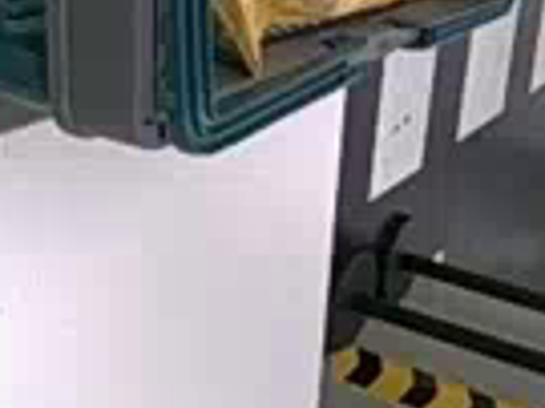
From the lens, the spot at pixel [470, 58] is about 3190 mm away.
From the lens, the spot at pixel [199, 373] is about 602 mm away.
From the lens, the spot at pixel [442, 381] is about 2627 mm away.
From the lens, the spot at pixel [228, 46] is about 289 mm away.
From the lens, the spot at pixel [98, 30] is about 232 mm away.
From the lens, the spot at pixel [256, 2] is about 284 mm away.
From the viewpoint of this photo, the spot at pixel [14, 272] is 433 mm away.
